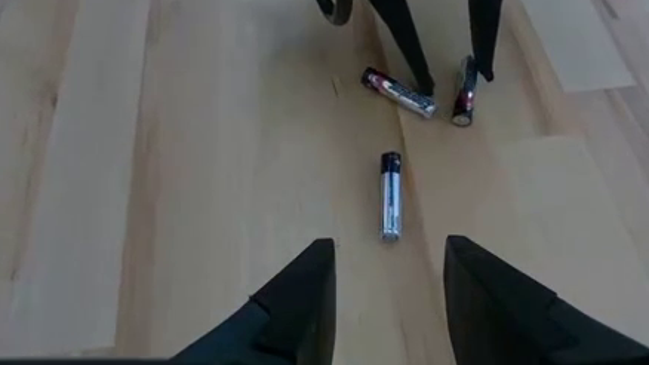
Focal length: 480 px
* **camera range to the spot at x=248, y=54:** 280 millimeters
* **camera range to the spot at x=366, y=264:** 217 millimeters
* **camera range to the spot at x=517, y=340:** 66 millimeters
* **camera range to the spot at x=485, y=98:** 260 millimeters
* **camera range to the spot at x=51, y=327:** 207 millimeters
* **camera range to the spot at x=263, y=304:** 73 millimeters
